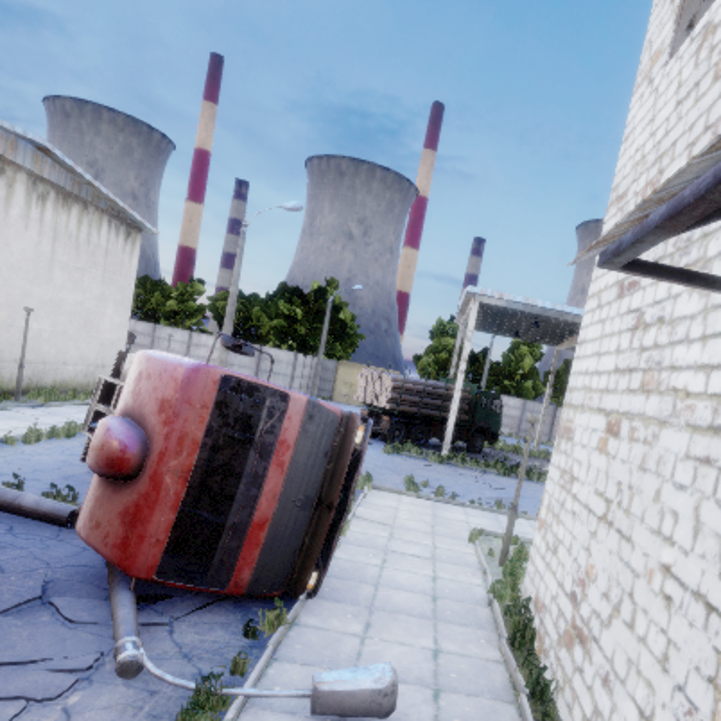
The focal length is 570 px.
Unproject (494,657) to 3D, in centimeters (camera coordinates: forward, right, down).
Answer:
(735, 186, 415)

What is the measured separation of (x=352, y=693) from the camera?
17.6 ft

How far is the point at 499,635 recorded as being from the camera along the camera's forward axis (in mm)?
8033

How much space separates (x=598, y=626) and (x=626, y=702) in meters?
1.10

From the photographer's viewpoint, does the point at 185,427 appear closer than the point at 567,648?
No

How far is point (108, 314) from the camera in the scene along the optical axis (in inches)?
1128

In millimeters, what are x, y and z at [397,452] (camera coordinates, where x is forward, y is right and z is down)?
(26241, 1786, 4386)

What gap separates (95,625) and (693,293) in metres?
7.54

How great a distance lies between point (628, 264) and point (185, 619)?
6810mm

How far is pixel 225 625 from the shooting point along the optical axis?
7308 mm

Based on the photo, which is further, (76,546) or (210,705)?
(76,546)

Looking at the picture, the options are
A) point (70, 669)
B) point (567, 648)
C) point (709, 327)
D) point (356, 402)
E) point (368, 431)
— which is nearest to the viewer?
point (709, 327)

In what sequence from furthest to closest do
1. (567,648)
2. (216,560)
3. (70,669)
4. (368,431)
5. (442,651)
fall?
(368,431) > (216,560) > (442,651) > (567,648) > (70,669)

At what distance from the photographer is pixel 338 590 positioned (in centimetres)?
897

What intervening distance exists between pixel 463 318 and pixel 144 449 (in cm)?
2920

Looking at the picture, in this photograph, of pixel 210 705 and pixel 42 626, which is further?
pixel 42 626

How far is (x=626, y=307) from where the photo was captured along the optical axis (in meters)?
7.18

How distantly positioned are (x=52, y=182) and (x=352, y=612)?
2162cm

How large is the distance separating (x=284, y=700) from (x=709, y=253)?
20.2 feet

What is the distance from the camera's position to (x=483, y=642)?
7.76m

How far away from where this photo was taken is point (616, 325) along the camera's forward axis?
7.46 metres

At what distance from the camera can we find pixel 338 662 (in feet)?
22.0

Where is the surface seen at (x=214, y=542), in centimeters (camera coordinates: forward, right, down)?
(854, -212, 273)
